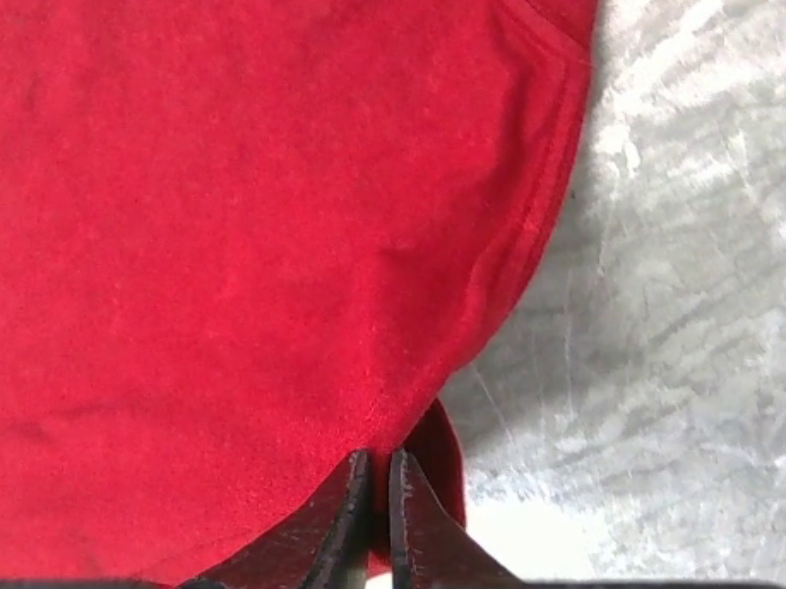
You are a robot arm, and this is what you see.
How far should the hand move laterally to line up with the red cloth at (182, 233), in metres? Left 0.085 m.
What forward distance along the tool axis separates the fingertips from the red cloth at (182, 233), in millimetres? Approx. 138 mm.
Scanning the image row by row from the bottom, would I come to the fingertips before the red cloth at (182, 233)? Yes.
